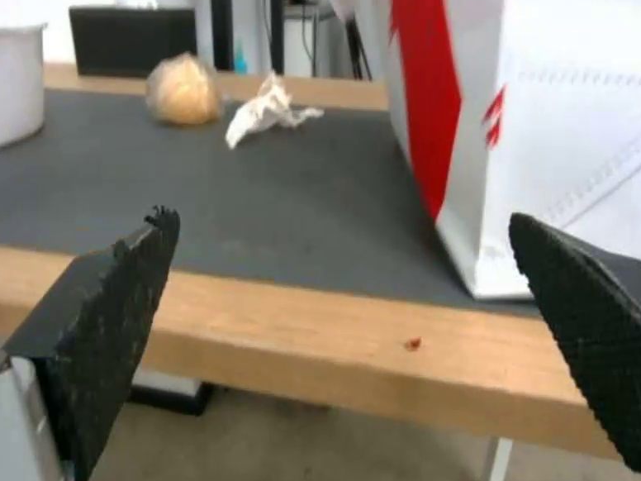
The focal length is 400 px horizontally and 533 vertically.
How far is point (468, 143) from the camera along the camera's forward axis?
223 millimetres

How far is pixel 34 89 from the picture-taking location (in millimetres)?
448

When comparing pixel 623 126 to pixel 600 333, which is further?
pixel 623 126

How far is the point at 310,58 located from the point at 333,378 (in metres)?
1.96

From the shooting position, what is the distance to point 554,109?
0.665 feet

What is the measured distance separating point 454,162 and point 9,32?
0.44 meters

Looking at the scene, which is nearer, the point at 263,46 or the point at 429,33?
the point at 429,33

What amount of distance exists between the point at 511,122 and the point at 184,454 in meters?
1.06

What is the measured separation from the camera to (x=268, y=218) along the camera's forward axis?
1.034ft

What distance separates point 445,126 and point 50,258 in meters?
0.27

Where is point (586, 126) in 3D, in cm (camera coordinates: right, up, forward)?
(13.4, 4.4, 20.2)

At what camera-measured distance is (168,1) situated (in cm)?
91.0

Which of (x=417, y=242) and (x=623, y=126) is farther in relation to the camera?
(x=417, y=242)

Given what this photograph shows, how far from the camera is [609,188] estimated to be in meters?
0.21

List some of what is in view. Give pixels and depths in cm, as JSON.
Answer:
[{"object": "tissue", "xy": [268, 116], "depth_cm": 49.2}]

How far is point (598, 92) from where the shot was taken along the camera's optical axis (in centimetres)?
19.8

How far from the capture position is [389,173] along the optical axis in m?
0.39

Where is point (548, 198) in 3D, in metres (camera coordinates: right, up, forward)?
(0.121, 0.017, 0.213)
